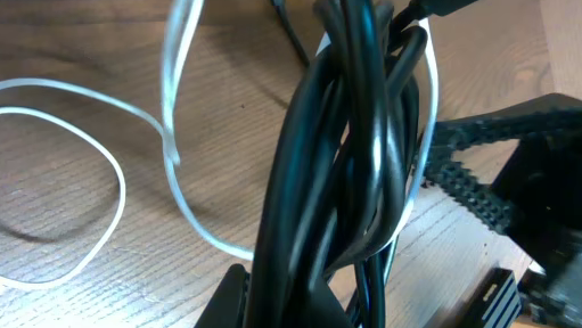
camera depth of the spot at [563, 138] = 16.2 cm
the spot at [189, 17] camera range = 24.0 cm
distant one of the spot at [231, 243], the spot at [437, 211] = the spot at [437, 211]
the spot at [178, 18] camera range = 23.5 cm
